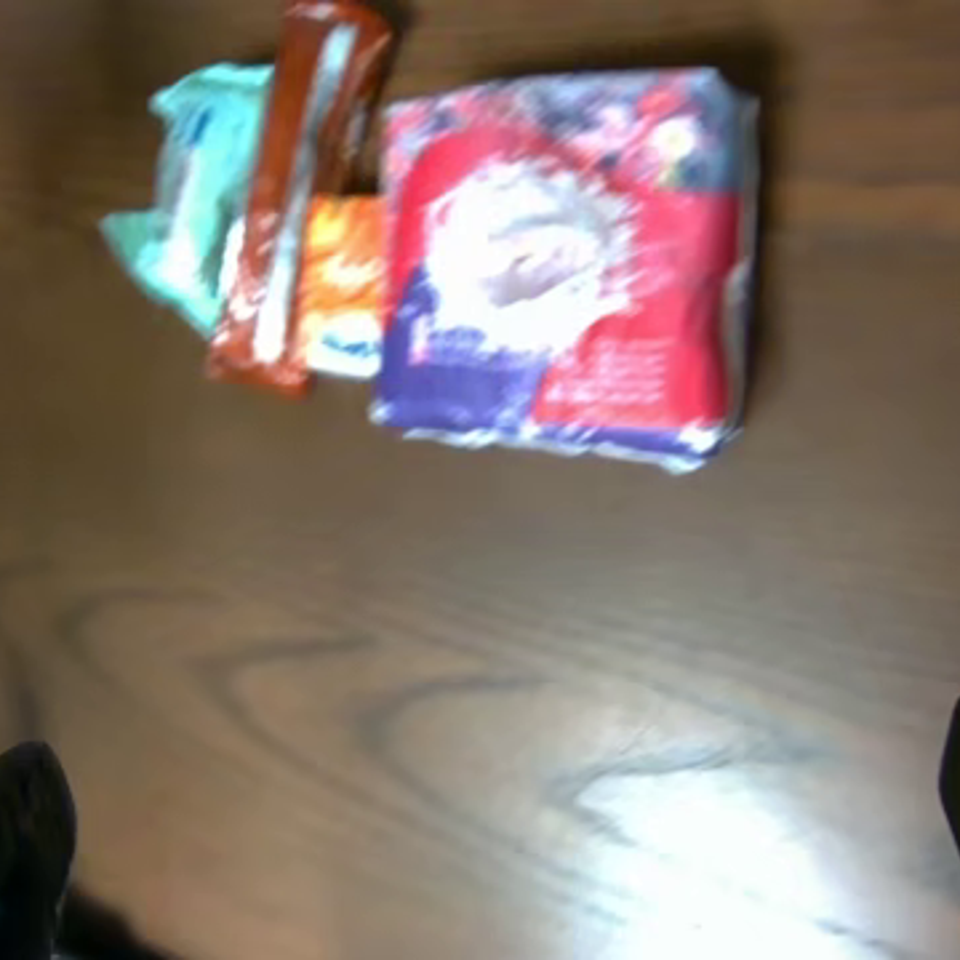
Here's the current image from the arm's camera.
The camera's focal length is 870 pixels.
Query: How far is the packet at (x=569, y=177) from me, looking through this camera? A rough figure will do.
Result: 0.28 metres
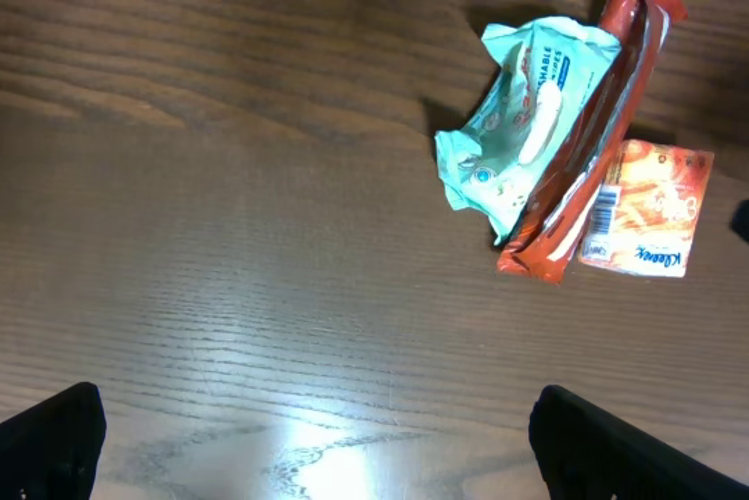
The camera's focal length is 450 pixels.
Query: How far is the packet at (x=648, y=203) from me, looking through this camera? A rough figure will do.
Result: 0.25 metres
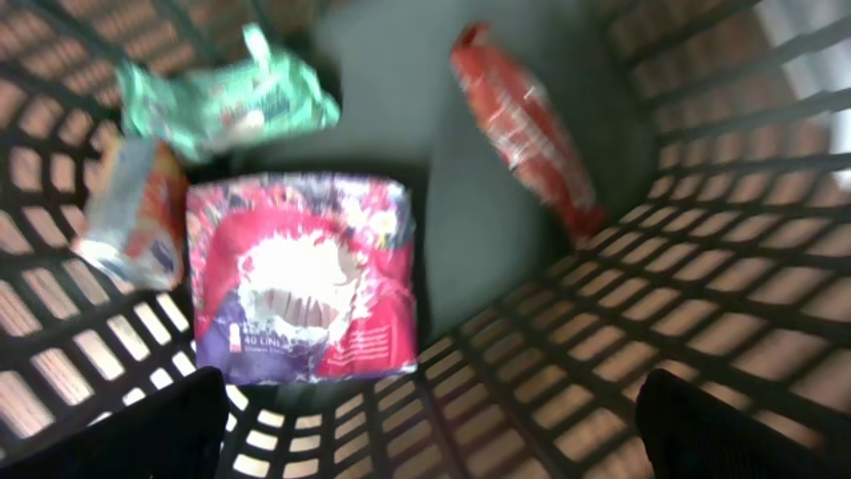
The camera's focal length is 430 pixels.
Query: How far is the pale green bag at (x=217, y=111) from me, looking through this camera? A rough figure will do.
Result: 0.25 metres
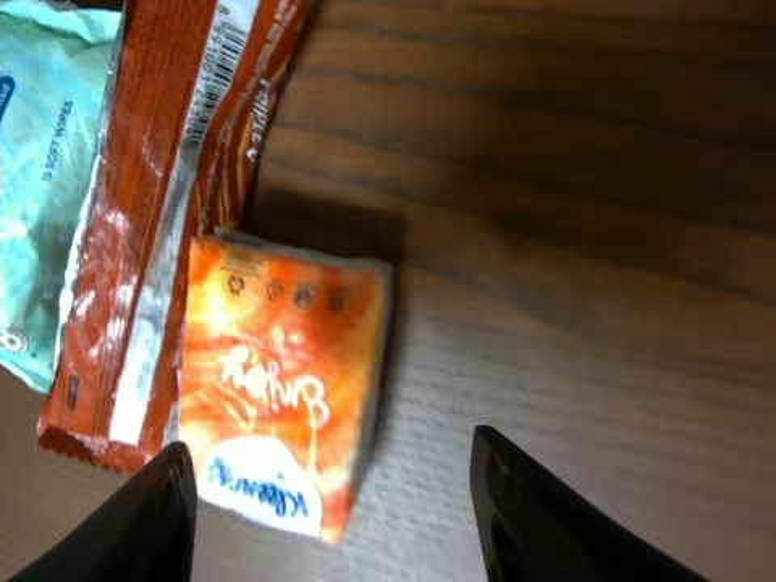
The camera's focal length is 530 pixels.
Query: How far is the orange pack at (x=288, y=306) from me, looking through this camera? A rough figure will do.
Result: 0.13 metres
